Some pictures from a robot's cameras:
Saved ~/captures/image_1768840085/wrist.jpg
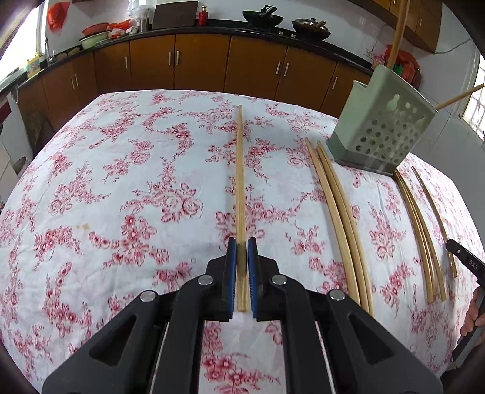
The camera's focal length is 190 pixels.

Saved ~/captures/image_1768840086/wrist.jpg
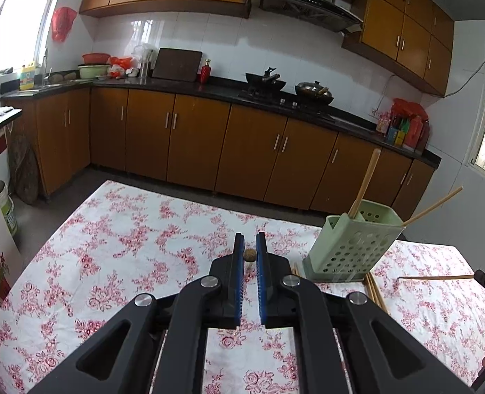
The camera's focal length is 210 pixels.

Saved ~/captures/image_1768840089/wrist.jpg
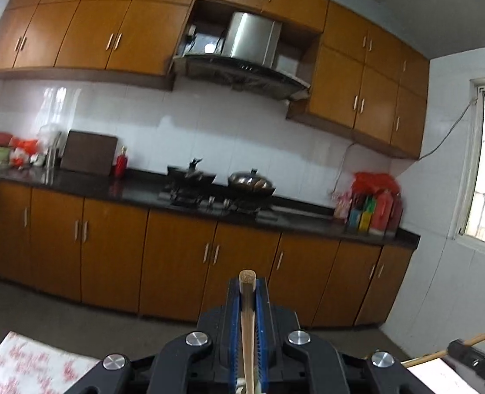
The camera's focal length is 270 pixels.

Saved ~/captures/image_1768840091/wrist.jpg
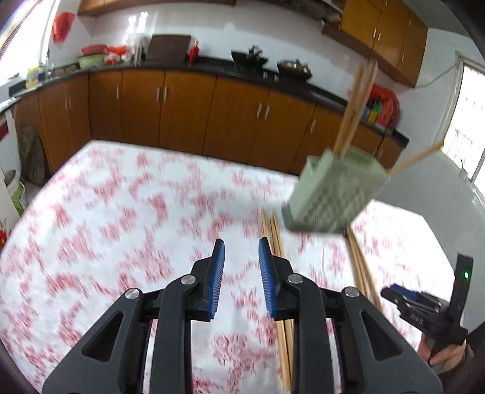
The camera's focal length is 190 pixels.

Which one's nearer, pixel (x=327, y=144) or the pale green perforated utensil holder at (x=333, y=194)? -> the pale green perforated utensil holder at (x=333, y=194)
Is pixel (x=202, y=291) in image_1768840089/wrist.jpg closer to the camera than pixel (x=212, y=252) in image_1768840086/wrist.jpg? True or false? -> false
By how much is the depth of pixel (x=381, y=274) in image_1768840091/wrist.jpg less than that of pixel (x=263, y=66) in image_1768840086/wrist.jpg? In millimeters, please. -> 1321 mm
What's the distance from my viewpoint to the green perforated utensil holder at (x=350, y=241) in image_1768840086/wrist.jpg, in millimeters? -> about 277 mm
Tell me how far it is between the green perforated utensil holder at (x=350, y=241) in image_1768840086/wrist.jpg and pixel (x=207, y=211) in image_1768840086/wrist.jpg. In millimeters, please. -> about 271 mm
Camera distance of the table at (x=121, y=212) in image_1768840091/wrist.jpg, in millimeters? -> about 221 mm
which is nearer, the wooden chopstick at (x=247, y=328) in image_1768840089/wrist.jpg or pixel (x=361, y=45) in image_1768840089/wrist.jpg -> the wooden chopstick at (x=247, y=328) in image_1768840089/wrist.jpg
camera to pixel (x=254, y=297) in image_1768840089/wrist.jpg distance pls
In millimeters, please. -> about 110 mm
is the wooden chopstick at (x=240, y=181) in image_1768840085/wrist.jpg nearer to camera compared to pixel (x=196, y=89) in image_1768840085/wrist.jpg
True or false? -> true
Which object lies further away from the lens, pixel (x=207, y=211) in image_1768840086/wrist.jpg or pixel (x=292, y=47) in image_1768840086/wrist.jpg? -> pixel (x=292, y=47) in image_1768840086/wrist.jpg
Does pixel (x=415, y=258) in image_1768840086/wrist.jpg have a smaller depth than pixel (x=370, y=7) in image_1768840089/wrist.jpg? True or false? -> true
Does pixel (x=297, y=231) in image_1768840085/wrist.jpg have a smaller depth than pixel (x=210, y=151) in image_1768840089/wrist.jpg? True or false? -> true
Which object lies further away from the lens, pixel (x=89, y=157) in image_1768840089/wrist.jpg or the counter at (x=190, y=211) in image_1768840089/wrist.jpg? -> pixel (x=89, y=157) in image_1768840089/wrist.jpg
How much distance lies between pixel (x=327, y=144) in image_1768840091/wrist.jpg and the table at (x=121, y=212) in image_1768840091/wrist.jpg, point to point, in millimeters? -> about 1518 mm
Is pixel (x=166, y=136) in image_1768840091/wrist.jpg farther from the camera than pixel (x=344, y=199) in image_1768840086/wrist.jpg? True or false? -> false
